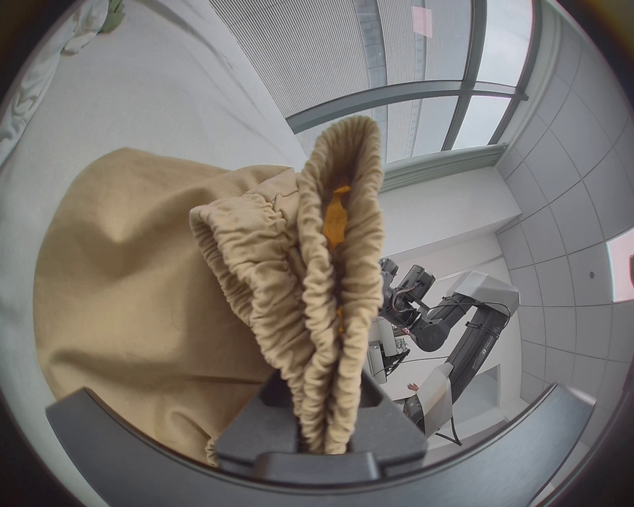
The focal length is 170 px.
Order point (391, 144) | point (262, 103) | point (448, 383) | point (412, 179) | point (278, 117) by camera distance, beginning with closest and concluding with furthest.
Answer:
1. point (448, 383)
2. point (262, 103)
3. point (278, 117)
4. point (391, 144)
5. point (412, 179)

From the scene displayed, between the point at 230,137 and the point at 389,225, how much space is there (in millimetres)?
1836

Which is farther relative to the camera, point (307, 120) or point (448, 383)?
point (307, 120)

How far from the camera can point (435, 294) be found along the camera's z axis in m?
2.143

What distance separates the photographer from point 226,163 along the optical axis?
0.274 m

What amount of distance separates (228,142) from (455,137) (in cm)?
223.8

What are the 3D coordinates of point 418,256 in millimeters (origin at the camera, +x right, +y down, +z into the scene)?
(1411, 44, 2141)

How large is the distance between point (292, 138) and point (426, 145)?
4.719ft

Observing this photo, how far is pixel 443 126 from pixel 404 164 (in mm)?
584

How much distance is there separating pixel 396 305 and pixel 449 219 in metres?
2.035

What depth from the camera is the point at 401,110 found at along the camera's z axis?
1029 millimetres

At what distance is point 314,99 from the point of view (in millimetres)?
985

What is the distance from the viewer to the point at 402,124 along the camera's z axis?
3.807 feet

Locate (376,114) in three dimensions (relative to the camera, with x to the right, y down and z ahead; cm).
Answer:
(47.7, -109.2, 106.4)

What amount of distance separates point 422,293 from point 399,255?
177.5 centimetres

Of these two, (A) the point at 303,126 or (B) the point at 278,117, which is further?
(A) the point at 303,126

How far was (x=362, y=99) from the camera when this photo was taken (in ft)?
3.107

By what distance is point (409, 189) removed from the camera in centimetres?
182.2

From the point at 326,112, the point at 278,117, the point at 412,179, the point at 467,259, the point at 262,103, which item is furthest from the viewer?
the point at 467,259

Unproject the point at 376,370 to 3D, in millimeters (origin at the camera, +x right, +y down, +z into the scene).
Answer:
(794, 1530, 1904)

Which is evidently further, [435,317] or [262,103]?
[262,103]

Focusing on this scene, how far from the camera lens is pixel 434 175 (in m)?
1.690

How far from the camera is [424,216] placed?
5.710 ft
